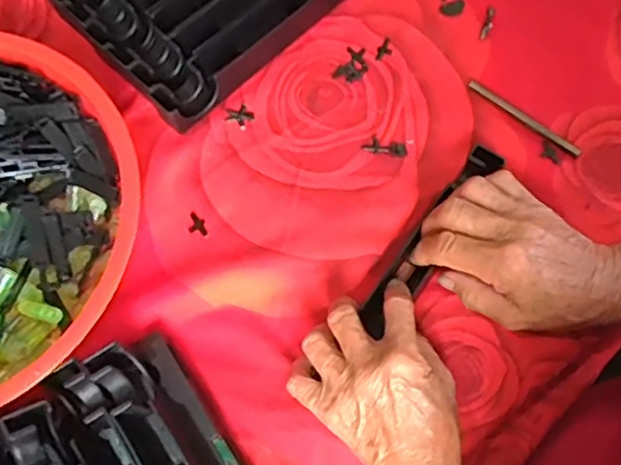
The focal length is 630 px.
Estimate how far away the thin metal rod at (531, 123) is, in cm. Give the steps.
Endpoints: (468, 82), (579, 156)
True size: about 9.8 cm
Size in the image = sqrt((579 - 468)^2 + (156 - 82)^2) = 133 px
Depth = focal length * true size / size in the image = 630 * 9.8 / 133 = 46.4 cm
